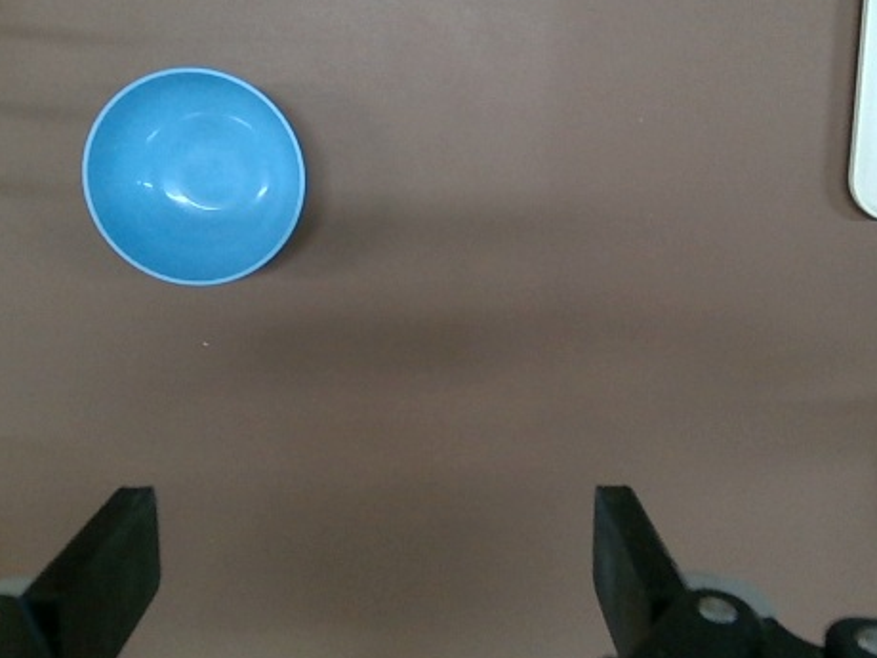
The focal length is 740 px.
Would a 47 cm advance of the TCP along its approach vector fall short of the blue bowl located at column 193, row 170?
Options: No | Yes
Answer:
No
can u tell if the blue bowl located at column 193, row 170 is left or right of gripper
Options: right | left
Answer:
left
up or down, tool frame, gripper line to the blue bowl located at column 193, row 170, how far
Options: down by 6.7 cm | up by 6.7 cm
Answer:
up by 6.7 cm
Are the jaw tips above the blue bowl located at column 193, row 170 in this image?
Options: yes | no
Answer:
no
